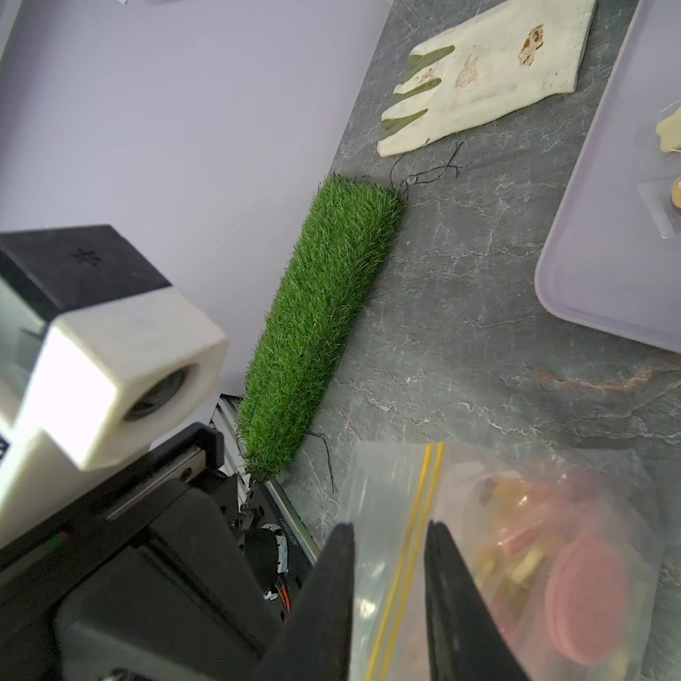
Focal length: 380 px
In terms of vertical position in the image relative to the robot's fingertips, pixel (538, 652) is further down.
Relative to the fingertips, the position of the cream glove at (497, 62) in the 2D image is higher.
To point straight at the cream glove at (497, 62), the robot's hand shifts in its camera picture up.
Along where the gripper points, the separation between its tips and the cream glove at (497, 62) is 393 mm.
